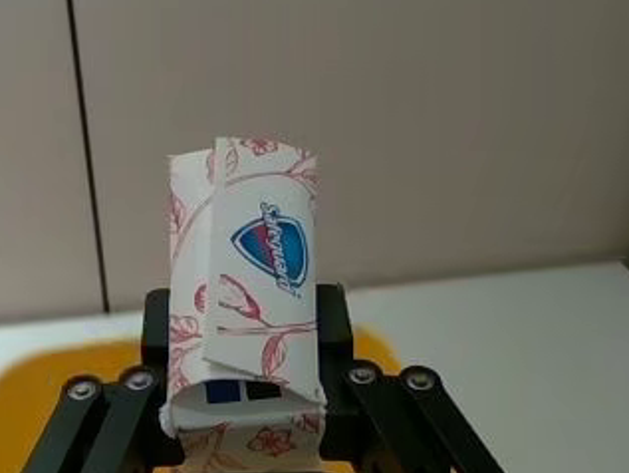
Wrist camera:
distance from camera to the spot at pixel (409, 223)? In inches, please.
about 23.3 inches
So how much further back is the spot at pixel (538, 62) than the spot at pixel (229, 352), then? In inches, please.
about 15.7 inches
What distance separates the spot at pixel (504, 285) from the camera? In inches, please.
about 25.3 inches
